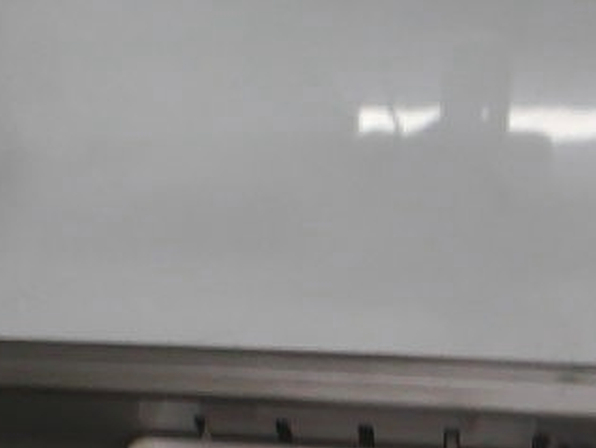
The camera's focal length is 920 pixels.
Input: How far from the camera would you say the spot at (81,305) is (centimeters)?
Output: Somewhere near 32 centimeters.
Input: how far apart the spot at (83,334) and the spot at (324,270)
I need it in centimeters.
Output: 9 centimeters or so.
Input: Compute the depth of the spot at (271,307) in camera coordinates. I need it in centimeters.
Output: It's roughly 31 centimeters from the lens.
